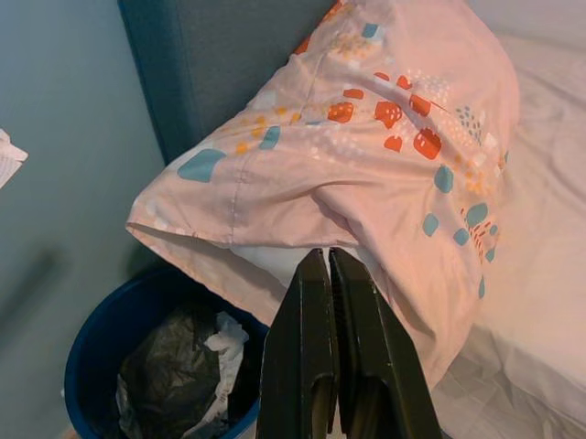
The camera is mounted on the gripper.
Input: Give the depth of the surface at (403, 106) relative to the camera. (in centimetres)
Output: Around 41.7 cm.
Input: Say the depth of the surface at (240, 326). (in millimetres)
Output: Estimated at 681 mm.
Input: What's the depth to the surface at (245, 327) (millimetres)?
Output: Maybe 683 mm.
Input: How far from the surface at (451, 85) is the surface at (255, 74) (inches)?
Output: Looks like 10.1 in.
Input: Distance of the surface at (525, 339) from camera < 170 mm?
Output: nope
